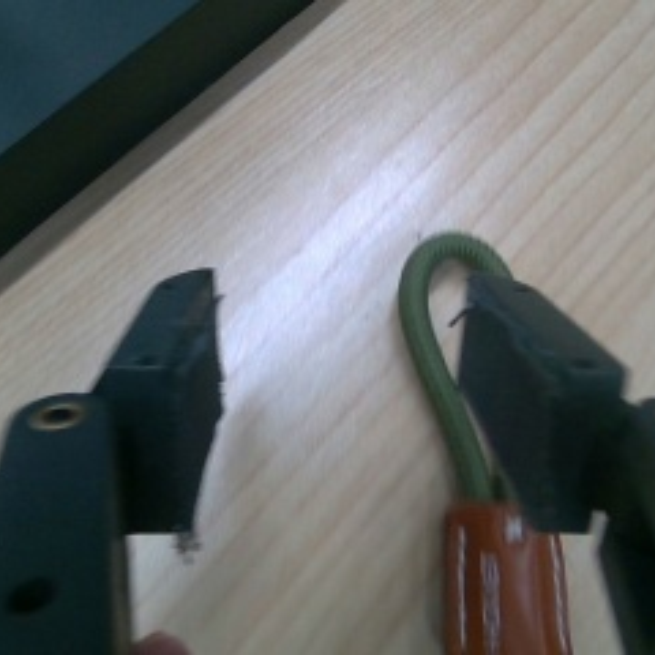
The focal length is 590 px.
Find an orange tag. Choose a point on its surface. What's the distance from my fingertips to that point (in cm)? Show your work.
Where the fingertips would meet: at (329, 302), depth ≈ 10.8 cm
Orange tag: at (506, 593), depth ≈ 11.9 cm
Ahead = object depth - fingertip depth = 11.9 - 10.8 = 1.1 cm
Right of the fingertips ≈ 3.6 cm
Down from the fingertips ≈ 5.8 cm
Distance = √(ahead² + right² + down²) = √(1.1² + 3.6² + 5.8²) = 6.9 cm
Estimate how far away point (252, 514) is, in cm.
13.5
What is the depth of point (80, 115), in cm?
14.0
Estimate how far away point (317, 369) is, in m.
0.146
